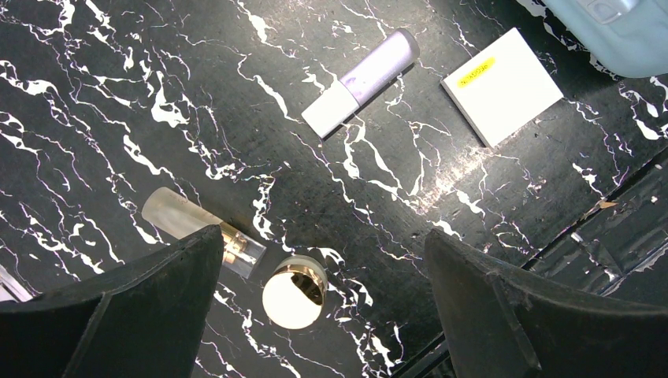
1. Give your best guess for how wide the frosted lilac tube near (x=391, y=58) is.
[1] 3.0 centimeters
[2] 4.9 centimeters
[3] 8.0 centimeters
1
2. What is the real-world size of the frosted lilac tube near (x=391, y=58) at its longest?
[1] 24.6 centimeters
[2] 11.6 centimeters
2
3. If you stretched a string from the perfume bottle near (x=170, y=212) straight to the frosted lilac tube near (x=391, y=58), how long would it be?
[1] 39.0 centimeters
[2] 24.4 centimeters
2
